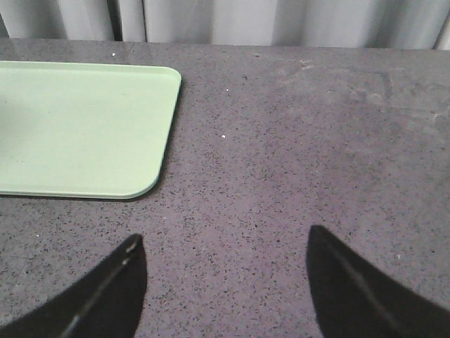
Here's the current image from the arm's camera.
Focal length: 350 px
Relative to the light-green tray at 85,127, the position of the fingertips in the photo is lower.
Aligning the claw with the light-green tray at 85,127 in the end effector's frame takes 7.3 inches left and 1.9 inches down.
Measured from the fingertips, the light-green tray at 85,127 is 15.5 inches away.
